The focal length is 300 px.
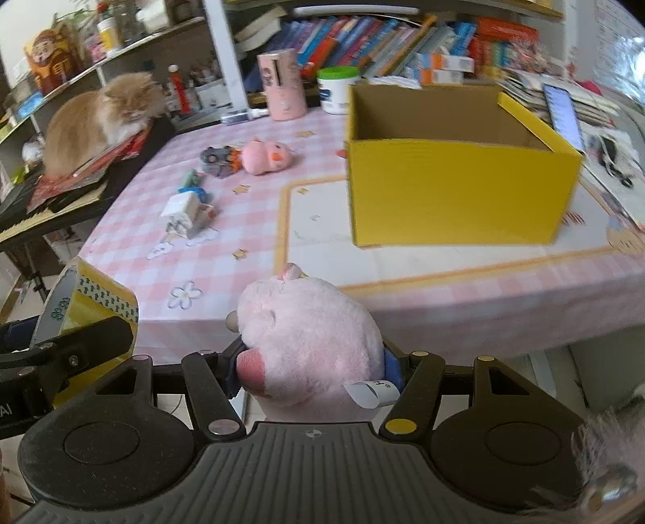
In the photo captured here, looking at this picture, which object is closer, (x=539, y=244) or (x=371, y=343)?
(x=371, y=343)

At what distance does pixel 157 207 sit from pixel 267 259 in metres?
0.259

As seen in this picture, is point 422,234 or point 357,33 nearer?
point 422,234

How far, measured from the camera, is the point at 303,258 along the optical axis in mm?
316

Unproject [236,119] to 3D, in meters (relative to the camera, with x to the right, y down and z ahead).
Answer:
(-0.184, -0.364, 0.656)

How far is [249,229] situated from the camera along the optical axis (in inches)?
14.30

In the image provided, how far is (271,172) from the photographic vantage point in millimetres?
455

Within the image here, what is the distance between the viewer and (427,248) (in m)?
0.300

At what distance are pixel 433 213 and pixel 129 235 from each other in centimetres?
42.3

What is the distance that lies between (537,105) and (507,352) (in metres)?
0.531

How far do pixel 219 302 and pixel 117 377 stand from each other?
22.2 centimetres

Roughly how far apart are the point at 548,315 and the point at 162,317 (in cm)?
43.5

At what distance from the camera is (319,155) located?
1.549 ft

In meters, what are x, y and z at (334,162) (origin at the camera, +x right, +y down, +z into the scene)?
(0.035, -0.165, 0.448)

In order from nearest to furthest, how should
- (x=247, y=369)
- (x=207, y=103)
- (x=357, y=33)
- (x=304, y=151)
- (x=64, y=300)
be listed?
(x=247, y=369), (x=64, y=300), (x=304, y=151), (x=357, y=33), (x=207, y=103)

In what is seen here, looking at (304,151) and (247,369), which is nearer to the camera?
(247,369)

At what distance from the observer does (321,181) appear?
41.5 centimetres

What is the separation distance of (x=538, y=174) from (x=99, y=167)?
75.9 cm

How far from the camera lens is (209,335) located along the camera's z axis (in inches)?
11.46

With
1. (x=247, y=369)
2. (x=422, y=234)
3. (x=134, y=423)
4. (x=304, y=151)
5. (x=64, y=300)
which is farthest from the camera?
(x=304, y=151)

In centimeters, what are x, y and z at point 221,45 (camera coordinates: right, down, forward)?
(-21.5, -52.7, 54.4)

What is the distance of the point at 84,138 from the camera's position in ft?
1.785

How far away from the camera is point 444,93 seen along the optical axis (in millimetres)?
351
